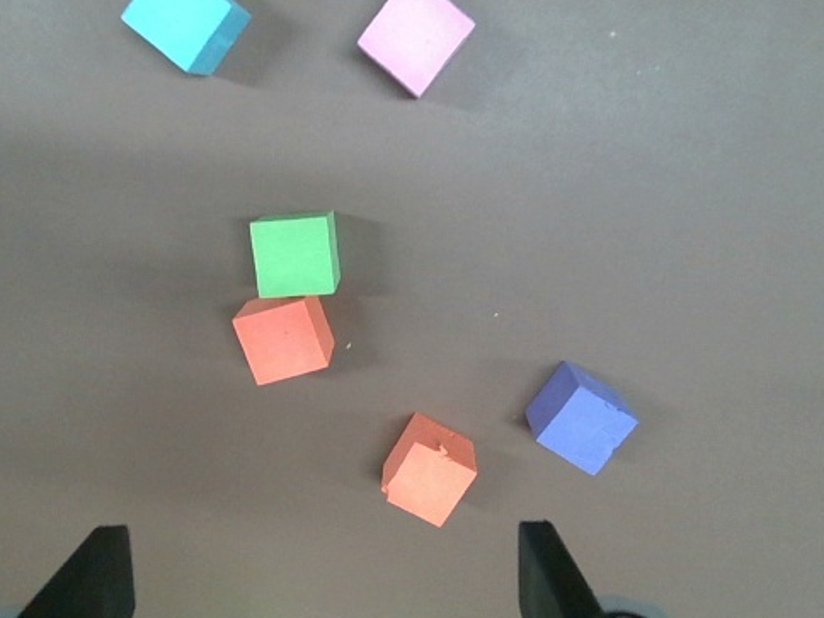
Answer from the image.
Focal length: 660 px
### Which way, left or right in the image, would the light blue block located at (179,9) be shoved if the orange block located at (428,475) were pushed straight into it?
left

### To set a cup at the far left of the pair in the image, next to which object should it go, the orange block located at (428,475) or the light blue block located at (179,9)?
the light blue block

